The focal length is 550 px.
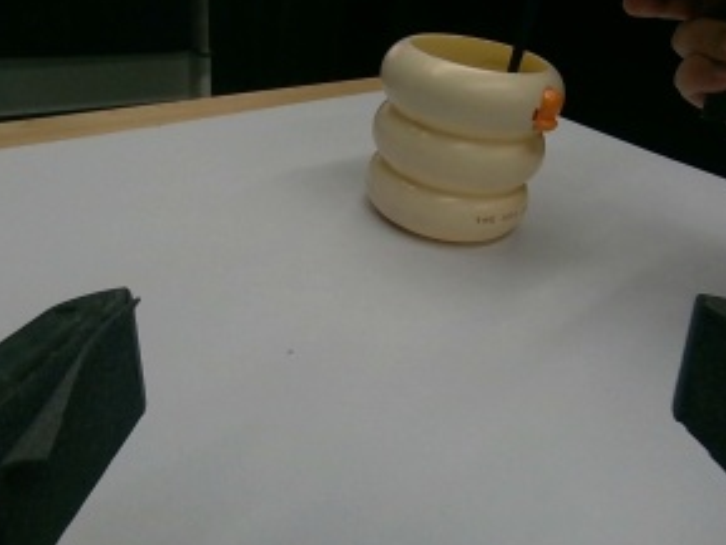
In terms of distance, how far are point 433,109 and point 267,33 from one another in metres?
1.780

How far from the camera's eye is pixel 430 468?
0.195 m

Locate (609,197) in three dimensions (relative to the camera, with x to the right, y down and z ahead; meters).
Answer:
(0.192, -0.059, 0.430)

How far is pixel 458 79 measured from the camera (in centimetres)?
27.5

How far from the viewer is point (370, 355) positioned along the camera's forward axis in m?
0.240

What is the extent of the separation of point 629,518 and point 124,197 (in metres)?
0.300

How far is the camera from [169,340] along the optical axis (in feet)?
0.750

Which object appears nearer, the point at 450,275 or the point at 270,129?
the point at 450,275

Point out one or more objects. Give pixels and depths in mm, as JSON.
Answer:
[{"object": "cream holder", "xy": [465, 134], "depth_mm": 289}]

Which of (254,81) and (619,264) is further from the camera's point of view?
(254,81)

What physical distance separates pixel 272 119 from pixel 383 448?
13.51 inches

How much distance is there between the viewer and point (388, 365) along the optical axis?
236 mm

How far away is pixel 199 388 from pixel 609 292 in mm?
230

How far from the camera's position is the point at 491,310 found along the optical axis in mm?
281

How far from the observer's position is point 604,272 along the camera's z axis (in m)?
0.330

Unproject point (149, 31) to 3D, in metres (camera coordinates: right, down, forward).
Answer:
(-0.645, -0.728, 1.643)

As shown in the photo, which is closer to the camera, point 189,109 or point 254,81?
point 189,109

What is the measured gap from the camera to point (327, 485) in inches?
7.20
